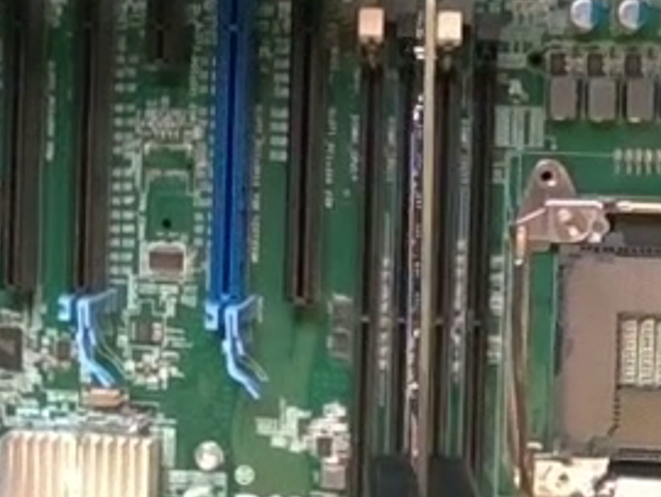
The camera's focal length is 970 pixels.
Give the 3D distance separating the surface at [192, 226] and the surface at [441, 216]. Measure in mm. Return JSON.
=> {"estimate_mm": 71}
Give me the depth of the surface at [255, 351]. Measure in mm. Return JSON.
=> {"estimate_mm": 280}
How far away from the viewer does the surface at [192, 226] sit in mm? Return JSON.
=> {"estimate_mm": 278}
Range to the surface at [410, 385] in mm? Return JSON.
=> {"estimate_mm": 275}
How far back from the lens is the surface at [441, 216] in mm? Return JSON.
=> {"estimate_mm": 269}
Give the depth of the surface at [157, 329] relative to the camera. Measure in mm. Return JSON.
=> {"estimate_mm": 282}
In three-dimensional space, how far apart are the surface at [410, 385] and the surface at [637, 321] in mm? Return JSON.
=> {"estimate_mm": 65}
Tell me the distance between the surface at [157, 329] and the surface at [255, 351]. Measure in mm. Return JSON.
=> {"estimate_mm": 29}
